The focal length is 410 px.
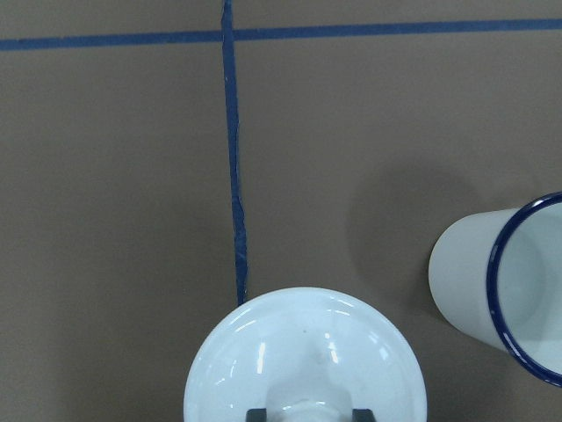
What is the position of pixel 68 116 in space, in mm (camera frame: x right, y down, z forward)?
(-166, -75, 319)

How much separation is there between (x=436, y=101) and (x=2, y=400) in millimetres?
410

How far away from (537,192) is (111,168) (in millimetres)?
343

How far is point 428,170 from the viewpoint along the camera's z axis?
1.083 feet

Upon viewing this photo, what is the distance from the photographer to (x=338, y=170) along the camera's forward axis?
326 millimetres

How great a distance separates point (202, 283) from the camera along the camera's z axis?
1.031ft

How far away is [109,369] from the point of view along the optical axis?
0.31m

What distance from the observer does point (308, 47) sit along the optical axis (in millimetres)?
332

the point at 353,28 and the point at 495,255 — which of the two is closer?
the point at 495,255

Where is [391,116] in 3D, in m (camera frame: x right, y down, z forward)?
(0.090, -0.078, 0.331)

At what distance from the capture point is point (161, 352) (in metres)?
0.31

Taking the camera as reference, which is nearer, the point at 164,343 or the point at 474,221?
the point at 474,221

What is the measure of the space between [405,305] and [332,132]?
0.489 feet

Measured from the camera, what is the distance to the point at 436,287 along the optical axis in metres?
0.30

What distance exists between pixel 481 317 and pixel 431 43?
0.23 m

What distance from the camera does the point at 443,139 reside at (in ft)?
1.09

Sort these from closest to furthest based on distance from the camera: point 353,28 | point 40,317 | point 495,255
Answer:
point 495,255 < point 40,317 < point 353,28

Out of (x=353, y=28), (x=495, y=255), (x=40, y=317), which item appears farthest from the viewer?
(x=353, y=28)

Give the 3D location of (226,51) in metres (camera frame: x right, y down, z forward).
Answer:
(-0.044, -0.130, 0.328)

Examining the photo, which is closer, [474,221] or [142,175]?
[474,221]

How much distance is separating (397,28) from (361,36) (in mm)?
31

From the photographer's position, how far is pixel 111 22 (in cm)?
32.6

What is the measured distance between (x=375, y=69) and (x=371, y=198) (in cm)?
10.6
